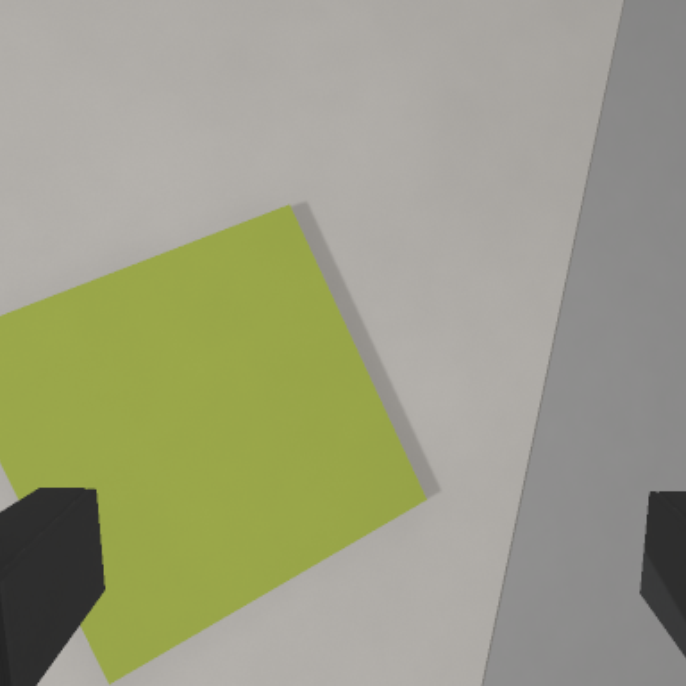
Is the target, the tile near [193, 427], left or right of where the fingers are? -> Left
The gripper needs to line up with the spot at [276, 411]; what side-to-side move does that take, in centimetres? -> 3.0 centimetres left
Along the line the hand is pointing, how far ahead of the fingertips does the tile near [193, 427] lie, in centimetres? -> Approx. 8.5 centimetres
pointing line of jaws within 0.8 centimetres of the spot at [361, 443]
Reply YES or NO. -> NO
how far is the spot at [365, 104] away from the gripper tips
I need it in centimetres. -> Approx. 16.3 centimetres
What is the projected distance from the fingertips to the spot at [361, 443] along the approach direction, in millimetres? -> Approx. 98 millimetres
